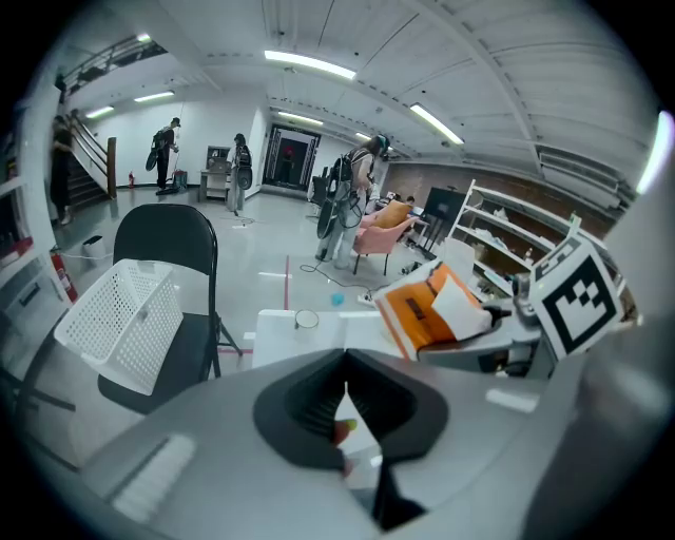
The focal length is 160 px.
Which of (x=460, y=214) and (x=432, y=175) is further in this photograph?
(x=432, y=175)

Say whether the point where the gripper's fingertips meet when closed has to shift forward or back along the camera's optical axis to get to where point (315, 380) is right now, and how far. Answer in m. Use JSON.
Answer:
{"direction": "back", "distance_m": 0.035}

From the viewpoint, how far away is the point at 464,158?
2.917m

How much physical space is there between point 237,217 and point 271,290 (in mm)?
2103

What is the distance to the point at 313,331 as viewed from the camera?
495 mm

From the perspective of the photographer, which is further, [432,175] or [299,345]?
[432,175]

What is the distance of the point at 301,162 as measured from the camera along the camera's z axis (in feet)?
15.670

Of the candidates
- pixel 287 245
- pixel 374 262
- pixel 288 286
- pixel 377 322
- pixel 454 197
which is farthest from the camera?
pixel 454 197

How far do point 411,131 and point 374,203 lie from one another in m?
2.235

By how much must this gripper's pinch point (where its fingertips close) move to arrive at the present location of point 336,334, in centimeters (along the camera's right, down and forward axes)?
(-3.3, 19.6, 47.3)

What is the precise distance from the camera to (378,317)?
729mm

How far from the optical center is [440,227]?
3511mm

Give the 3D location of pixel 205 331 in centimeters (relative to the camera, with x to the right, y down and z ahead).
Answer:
(-48.5, 21.8, 43.3)

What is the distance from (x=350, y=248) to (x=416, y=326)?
70.27 inches

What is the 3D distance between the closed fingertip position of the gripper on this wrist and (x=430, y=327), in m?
0.087

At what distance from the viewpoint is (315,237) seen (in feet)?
8.626

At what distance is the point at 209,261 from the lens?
387 mm

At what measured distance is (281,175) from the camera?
192.18 inches

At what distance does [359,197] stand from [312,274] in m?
0.954

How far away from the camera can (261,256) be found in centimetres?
169.0

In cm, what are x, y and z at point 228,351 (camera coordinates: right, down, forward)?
(-66.6, 47.5, 74.2)

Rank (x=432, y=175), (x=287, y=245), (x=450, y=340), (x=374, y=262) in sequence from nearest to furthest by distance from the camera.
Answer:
1. (x=450, y=340)
2. (x=287, y=245)
3. (x=374, y=262)
4. (x=432, y=175)

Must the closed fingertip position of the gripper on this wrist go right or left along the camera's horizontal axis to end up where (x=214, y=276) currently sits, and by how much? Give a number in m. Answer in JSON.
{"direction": "left", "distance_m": 0.395}

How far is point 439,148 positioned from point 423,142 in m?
0.468

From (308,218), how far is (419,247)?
9.860 feet

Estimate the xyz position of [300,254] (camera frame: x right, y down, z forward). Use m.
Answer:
(-0.551, -0.193, 1.974)

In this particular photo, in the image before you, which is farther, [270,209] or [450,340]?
[270,209]
